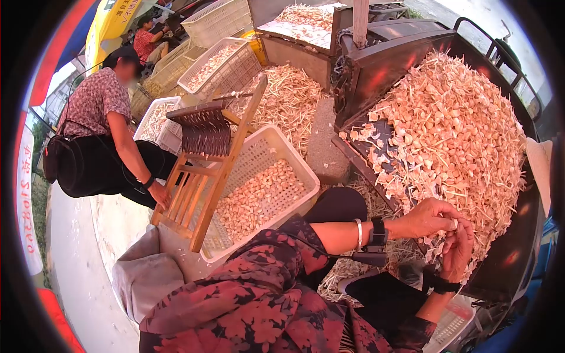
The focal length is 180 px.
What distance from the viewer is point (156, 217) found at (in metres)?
0.564

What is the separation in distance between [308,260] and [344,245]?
0.067 metres

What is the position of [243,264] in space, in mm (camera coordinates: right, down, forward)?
(-58, 105, 202)

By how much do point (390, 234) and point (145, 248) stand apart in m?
1.008

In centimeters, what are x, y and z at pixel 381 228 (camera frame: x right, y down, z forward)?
(15.4, 8.2, 27.5)

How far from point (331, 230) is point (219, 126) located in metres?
0.520

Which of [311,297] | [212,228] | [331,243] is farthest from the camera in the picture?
[212,228]

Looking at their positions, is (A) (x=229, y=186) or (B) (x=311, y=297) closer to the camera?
(B) (x=311, y=297)

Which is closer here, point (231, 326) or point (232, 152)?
point (231, 326)

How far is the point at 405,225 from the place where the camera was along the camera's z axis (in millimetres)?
257

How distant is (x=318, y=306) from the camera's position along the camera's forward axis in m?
0.218

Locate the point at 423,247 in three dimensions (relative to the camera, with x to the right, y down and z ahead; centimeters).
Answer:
(33.7, 17.1, 34.6)

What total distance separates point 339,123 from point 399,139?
18.1 cm

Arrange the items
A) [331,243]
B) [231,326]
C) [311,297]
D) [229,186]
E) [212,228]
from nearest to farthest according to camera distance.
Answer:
1. [231,326]
2. [311,297]
3. [331,243]
4. [212,228]
5. [229,186]

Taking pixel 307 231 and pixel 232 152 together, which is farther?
pixel 232 152

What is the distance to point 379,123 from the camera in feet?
1.488

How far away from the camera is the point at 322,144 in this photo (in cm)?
69.7

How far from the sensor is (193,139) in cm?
66.5

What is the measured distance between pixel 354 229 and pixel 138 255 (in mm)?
965

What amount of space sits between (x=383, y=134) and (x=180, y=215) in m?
0.715

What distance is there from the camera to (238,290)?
0.395 feet

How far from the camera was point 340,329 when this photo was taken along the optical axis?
0.180m

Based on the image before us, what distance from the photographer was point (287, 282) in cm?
23.2
